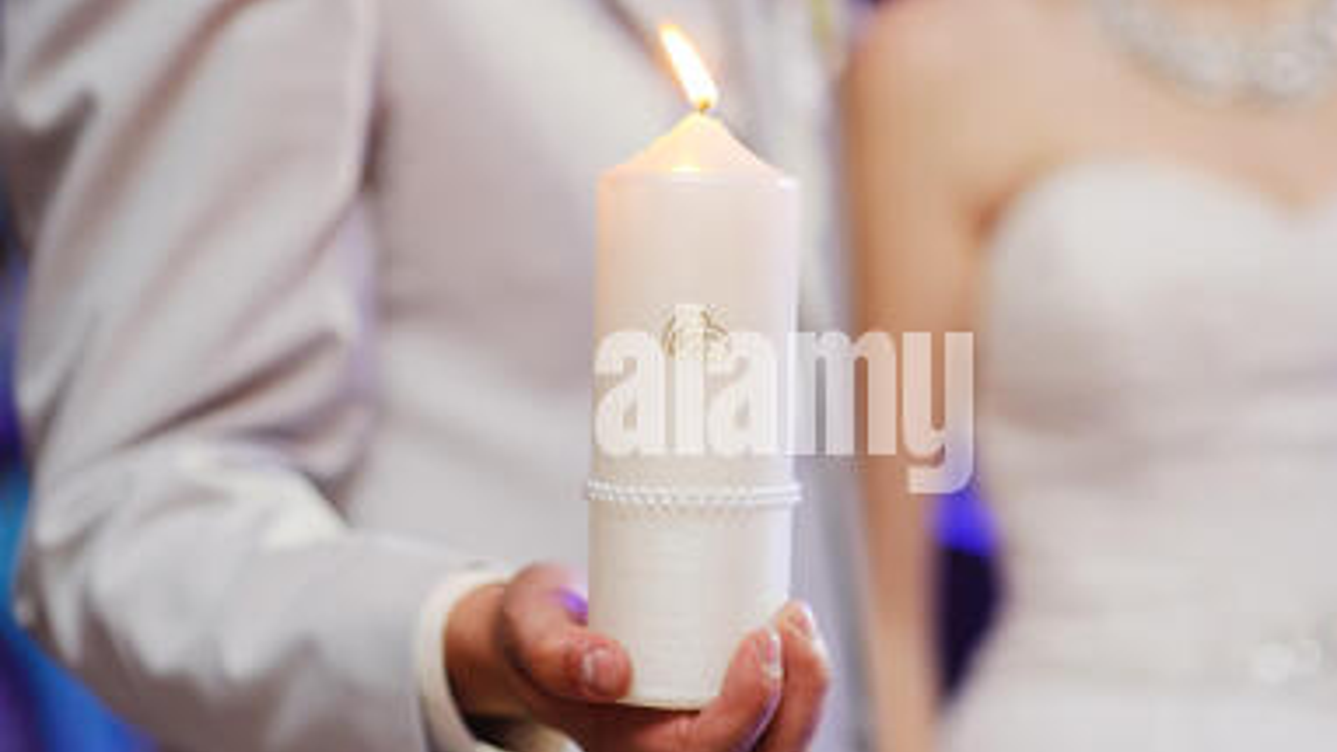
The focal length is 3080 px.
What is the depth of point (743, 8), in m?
1.255
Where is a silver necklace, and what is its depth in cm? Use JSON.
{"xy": [1240, 54], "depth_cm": 153.5}
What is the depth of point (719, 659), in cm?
96.8
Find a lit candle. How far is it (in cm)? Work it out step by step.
Pixel: (694, 400)
Endpoints: (680, 708), (687, 43)
Apparent span = √((687 − 680)² + (708 − 43)²) = 665 px
Actual span ≈ 20.8 cm
Depth = focal length × actual span ÷ apparent span = 3080 × 20.8 ÷ 665 = 96.3 cm
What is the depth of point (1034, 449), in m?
1.515
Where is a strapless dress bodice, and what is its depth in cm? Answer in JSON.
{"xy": [1261, 414], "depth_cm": 147.6}
